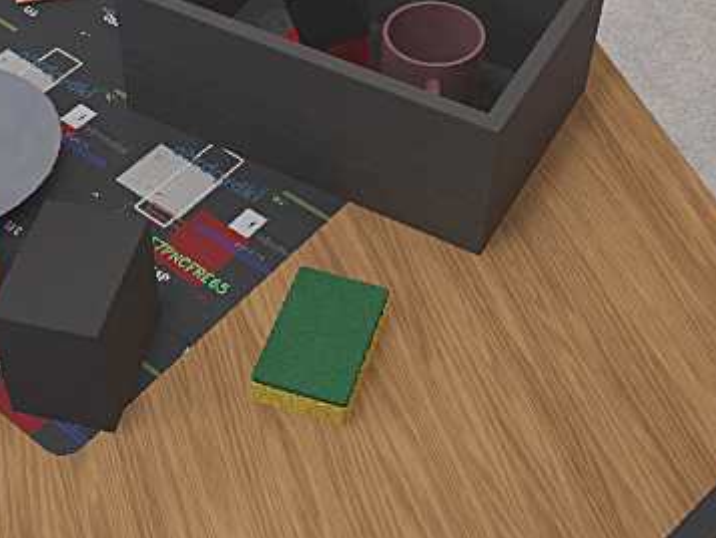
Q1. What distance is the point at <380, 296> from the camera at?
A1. 84.5 cm

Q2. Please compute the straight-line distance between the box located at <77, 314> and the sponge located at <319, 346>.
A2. 16.1 cm

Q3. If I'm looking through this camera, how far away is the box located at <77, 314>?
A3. 73.6 cm

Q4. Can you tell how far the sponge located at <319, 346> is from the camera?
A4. 81.7 cm

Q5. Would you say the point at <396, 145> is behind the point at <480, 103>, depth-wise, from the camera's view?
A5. no

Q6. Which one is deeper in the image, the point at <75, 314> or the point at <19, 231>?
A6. the point at <19, 231>

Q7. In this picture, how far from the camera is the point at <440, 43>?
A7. 96.4 cm

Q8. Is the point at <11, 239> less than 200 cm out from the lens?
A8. yes

